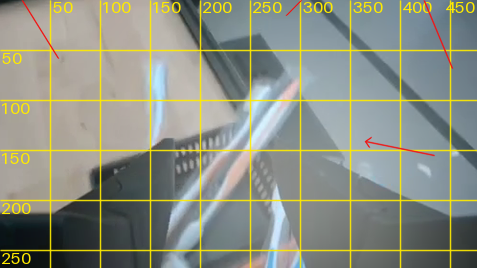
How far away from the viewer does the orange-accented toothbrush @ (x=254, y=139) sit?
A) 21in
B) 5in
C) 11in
C
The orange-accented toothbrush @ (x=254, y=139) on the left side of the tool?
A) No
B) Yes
A
